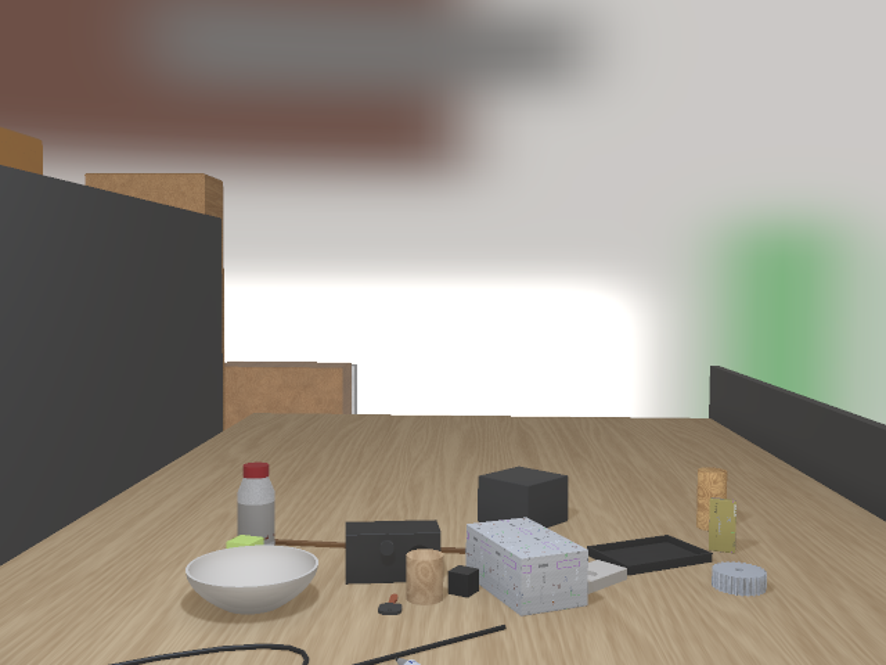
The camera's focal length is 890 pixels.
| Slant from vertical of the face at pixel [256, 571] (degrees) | 46 |
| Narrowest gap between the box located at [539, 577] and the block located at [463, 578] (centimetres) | 0.8 |
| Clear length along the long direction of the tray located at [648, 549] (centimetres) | 11.2 |
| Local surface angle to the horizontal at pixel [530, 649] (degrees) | 0 |
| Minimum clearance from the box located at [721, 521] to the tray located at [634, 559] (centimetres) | 2.6 |
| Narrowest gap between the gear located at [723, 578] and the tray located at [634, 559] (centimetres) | 4.9 |
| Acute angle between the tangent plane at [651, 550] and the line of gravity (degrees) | 88 |
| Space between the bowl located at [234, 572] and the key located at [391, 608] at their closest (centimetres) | 6.9 |
